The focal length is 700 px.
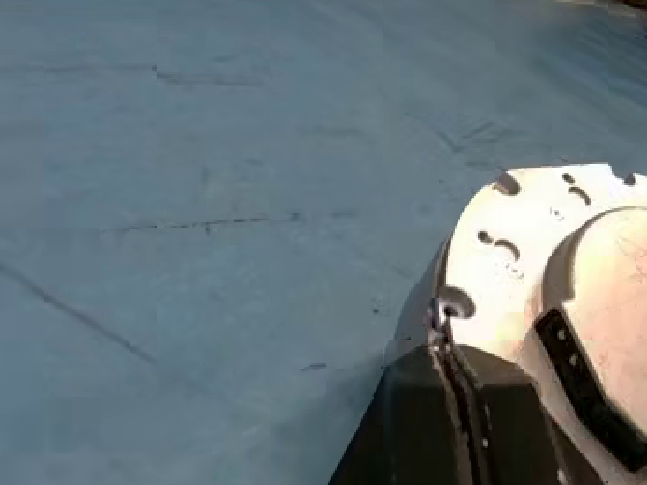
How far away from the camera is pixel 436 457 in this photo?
66mm

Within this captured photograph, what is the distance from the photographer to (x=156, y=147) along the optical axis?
214 mm

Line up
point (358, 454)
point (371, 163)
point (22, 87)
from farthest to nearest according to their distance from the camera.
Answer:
1. point (371, 163)
2. point (22, 87)
3. point (358, 454)

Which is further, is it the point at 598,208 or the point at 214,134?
the point at 214,134

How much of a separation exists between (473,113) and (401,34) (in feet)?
0.353

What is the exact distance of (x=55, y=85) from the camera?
0.225 metres

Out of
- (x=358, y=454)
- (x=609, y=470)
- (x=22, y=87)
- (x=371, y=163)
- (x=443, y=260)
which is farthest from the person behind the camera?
(x=371, y=163)

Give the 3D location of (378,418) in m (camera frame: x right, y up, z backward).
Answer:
(0.006, -0.020, -0.075)

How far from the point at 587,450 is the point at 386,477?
0.152 ft

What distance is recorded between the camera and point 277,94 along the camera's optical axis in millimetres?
282

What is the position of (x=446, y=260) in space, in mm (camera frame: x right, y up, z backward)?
(21, -3, -117)

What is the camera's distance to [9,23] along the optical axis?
25.3 centimetres

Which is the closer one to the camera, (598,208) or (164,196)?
(598,208)

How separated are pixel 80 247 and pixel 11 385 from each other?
0.045 m

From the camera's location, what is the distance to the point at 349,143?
0.869 ft

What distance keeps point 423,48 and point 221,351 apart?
1.056 ft

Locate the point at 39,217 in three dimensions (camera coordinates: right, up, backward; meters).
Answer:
(-0.065, 0.005, -0.166)

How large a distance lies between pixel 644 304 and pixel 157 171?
0.137 m

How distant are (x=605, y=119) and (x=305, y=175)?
29.4cm

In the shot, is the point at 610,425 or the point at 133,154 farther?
the point at 133,154

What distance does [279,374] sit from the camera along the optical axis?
14.8cm

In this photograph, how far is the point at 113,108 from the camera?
226mm

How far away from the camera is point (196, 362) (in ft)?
0.469
